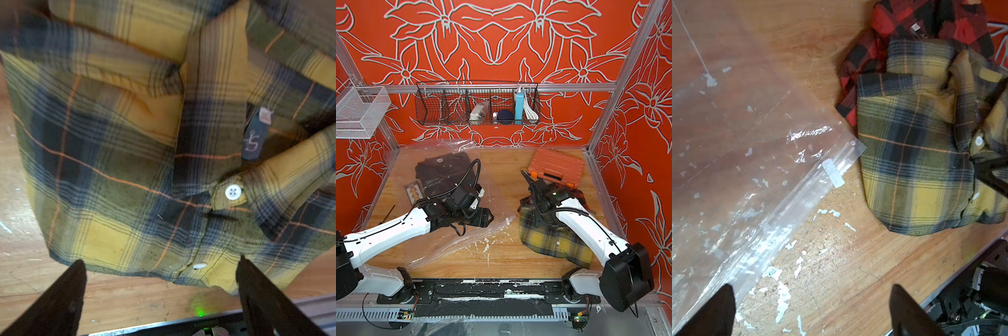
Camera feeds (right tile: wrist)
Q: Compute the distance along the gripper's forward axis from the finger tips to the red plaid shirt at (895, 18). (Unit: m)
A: 0.262 m
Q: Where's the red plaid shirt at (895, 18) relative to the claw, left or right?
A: Right
